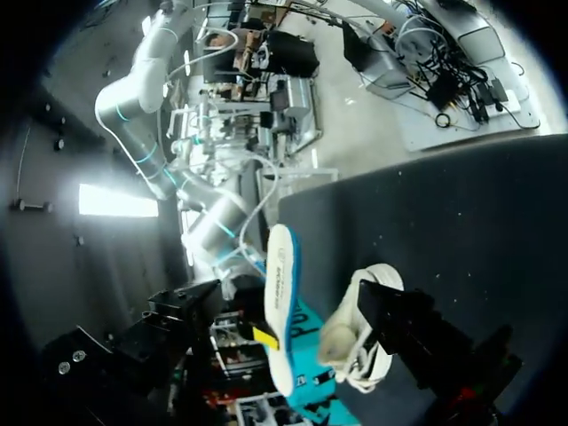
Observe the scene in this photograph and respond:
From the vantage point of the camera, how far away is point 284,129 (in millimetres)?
2139

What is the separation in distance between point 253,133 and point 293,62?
2.38m

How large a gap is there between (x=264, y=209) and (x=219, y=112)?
153.3 cm

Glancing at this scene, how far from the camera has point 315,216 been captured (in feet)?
1.52

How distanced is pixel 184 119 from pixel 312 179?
5.46m

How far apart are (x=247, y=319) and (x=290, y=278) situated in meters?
0.16

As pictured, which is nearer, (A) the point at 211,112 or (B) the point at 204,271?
(A) the point at 211,112

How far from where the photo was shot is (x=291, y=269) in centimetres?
14.9

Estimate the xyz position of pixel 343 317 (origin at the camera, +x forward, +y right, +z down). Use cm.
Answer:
(25.7, 7.9, 15.1)

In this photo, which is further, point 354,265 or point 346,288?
point 346,288

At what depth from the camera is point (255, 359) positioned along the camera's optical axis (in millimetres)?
3568

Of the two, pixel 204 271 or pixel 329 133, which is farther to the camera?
pixel 204 271

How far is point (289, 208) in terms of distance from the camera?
645 mm

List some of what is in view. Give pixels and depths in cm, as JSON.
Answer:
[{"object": "insole", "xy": [282, 311], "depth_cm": 17.0}, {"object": "shoe", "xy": [360, 342], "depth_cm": 19.9}]

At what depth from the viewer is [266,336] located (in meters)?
0.20

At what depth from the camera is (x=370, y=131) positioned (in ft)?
3.64

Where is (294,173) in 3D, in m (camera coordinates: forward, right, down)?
(1.433, 0.014, -0.365)

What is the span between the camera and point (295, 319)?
49.9 cm
